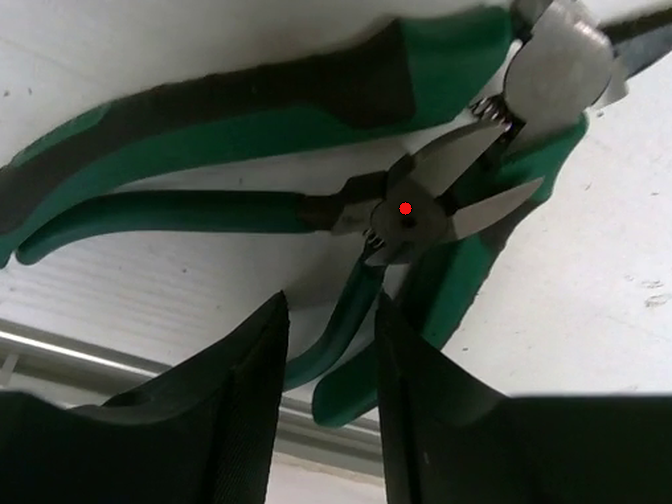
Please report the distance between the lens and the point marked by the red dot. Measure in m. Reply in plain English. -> Its depth is about 0.103 m.
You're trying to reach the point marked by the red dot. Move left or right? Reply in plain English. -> I'm going with right.
